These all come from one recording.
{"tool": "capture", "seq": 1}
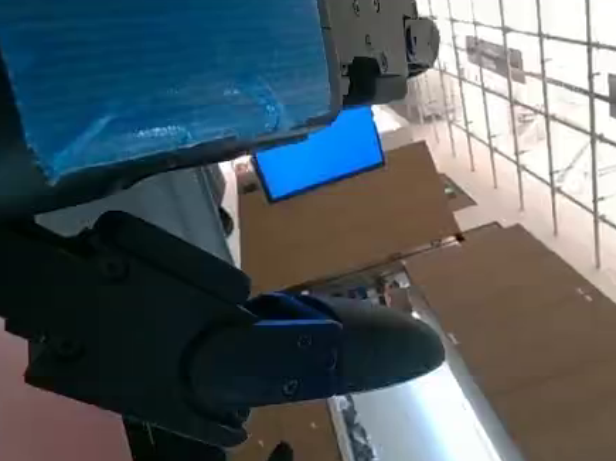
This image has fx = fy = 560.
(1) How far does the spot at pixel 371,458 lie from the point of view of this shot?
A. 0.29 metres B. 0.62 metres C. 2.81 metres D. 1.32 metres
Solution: C. 2.81 metres
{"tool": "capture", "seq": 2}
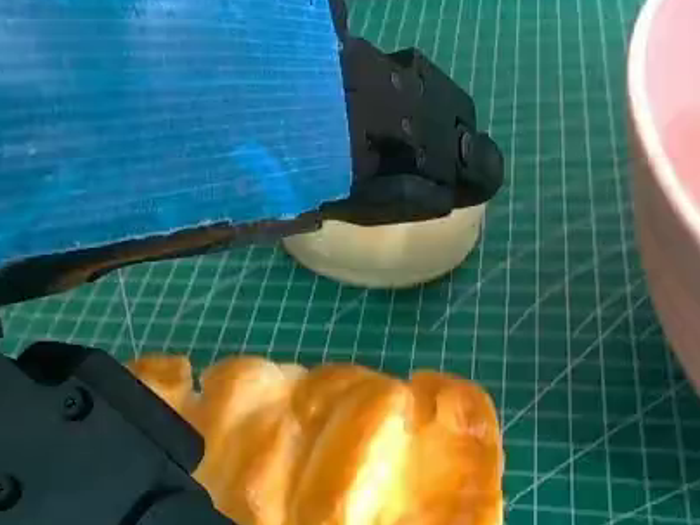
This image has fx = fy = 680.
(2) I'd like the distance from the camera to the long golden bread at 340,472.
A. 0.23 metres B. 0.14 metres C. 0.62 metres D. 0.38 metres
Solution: B. 0.14 metres
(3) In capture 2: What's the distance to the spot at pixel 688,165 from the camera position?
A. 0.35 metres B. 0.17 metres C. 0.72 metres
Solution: B. 0.17 metres
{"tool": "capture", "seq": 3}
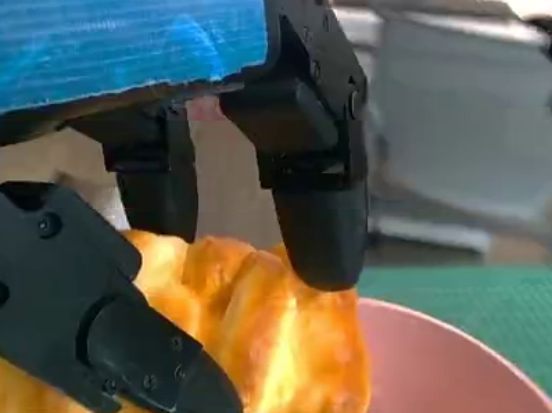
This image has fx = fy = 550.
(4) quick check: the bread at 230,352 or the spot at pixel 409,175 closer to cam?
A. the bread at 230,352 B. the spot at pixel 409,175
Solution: A. the bread at 230,352
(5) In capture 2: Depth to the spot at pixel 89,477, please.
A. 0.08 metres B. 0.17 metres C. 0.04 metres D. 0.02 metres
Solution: A. 0.08 metres
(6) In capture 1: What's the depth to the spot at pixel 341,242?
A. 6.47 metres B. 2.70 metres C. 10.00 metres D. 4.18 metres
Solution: D. 4.18 metres
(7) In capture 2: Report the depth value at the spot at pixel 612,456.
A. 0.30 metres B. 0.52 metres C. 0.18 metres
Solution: C. 0.18 metres
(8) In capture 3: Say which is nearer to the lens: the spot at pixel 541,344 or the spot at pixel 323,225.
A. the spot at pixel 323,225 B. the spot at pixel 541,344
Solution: A. the spot at pixel 323,225
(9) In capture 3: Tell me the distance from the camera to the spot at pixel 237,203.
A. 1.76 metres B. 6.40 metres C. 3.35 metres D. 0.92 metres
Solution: A. 1.76 metres
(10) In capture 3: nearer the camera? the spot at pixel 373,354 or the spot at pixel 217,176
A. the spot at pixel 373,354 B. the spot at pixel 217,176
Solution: A. the spot at pixel 373,354
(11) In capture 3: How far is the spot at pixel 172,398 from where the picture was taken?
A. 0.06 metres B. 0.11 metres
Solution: B. 0.11 metres
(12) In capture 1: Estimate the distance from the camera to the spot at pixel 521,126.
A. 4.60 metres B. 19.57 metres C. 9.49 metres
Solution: A. 4.60 metres
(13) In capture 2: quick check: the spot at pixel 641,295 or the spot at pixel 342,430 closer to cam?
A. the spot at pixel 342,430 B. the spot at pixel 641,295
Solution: A. the spot at pixel 342,430
